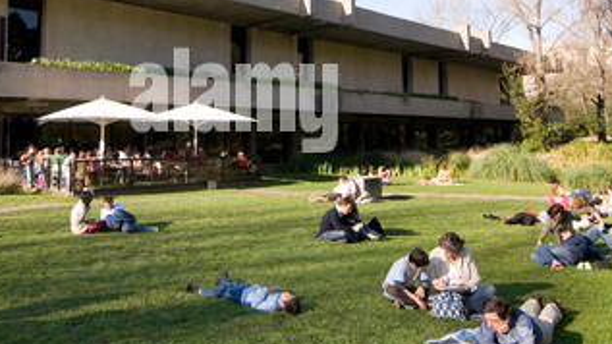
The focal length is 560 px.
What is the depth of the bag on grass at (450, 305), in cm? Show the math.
Edge pixels: (429, 310), (467, 310)
True span ≈ 35.9 cm
Span in the image = 467 - 429 = 38 px
Distance from the camera = focal length * true span / span in the image = 560 * 35.9 / 38 = 529.1 cm
